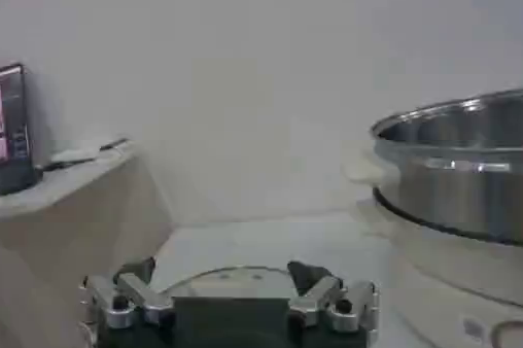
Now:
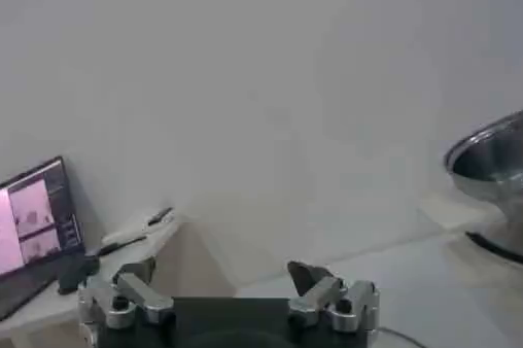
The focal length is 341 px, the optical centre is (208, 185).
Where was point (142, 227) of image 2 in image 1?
[94, 150]
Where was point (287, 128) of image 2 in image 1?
[252, 80]
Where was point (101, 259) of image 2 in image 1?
[45, 173]
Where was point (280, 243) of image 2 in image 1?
[224, 192]
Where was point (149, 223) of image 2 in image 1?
[101, 149]
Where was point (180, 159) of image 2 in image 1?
[143, 90]
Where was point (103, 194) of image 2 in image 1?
[60, 112]
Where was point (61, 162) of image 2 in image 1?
[20, 69]
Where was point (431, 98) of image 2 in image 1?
[389, 79]
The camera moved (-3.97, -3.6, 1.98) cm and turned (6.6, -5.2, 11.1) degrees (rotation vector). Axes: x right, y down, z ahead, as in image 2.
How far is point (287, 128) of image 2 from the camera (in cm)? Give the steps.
Same point in image 1: (252, 80)
Lens distortion: small
Corrected for the turn = (252, 80) rotated by (-6.6, 5.2, -11.1) degrees = (265, 111)
Parallax in x = 265 - 287 = -22 px
Pixels from centre = 265 - 208 = 57 px
Depth = (focal length * move right - pixels from centre * move ahead) / parallax = (341 * (-3.97) - 57 * 1.98) / (-22) = (-1353.77 - 112.86) / (-22) = -1466.63 / (-22) = 66.7 cm
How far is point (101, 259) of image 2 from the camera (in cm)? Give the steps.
Same point in image 1: (45, 173)
Lens distortion: small
Corrected for the turn = (45, 173) rotated by (-6.6, 5.2, -11.1) degrees = (85, 240)
Parallax in y = 240 - 259 = -19 px
Pixels from centre = 240 - 185 = 55 px
Depth = (focal length * move down - pixels from centre * move ahead) / parallax = (341 * (-3.6) - 55 * 1.98) / (-19) = (-1227.6 - 108.9) / (-19) = -1336.5 / (-19) = 70.3 cm
